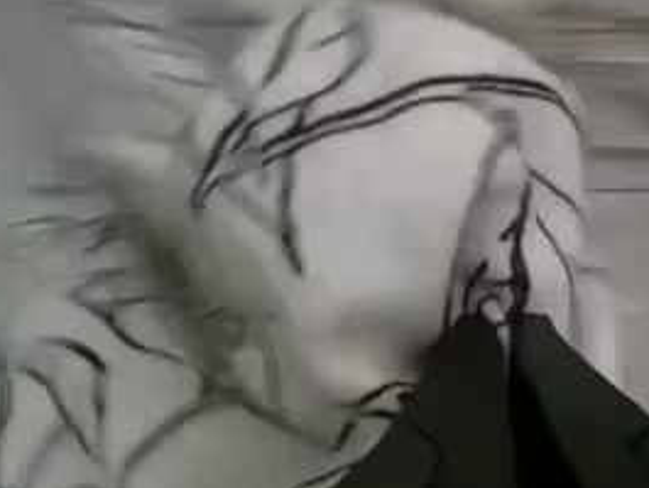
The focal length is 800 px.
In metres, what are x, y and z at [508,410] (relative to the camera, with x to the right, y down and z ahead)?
(0.018, 0.017, 0.078)

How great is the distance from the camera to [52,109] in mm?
277

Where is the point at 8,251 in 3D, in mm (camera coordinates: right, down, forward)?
(-102, 2, 273)

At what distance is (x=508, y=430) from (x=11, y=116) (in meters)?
0.242

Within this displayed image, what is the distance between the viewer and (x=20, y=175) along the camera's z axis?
0.901 feet

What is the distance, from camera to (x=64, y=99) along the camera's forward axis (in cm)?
27.7

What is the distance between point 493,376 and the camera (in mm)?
84

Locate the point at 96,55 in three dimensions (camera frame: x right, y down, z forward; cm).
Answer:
(-7.6, -6.4, 27.9)

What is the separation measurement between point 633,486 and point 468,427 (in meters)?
0.016

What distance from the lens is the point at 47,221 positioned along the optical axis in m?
0.273

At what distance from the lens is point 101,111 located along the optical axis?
0.277 m

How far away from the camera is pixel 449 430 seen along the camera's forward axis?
7.2 centimetres

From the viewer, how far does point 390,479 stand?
64mm

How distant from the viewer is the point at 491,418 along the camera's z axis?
0.074 m
